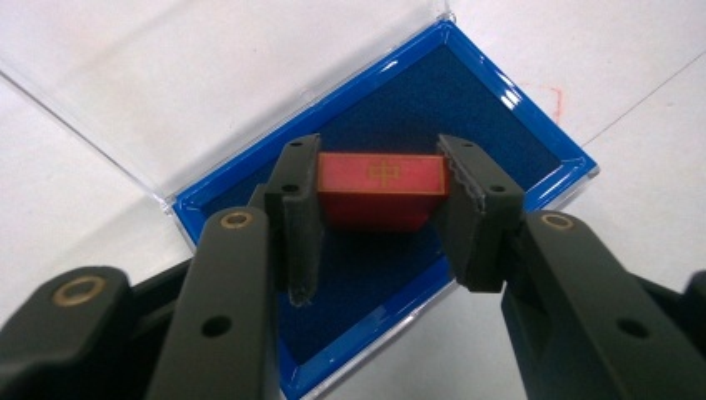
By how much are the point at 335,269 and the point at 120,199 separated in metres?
0.099

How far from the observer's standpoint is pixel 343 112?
141 mm

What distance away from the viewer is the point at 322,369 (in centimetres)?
11.5

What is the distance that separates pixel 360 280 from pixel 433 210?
40 millimetres

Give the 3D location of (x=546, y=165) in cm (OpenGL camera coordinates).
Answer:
(7.0, 1.2, -13.0)

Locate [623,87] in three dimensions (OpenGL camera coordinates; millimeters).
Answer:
(115, 48, -153)

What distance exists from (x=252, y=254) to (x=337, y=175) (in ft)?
0.098

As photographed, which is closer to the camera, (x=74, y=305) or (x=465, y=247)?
(x=74, y=305)

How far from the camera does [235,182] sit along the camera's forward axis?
13.6cm

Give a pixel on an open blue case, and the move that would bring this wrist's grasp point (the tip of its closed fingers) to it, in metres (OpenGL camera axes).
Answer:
[490,125], offset (0.047, 0.023, -0.029)

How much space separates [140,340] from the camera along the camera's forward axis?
6.2cm

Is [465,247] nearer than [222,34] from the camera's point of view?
Yes

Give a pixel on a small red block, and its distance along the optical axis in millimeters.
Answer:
[380, 190], 84 millimeters

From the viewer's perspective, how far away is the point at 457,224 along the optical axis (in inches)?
3.43

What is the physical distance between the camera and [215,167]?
5.27 inches

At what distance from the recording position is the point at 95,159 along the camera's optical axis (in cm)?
15.8

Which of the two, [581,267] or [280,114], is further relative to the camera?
[280,114]

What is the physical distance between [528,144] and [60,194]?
0.632 feet

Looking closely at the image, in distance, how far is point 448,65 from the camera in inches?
5.67
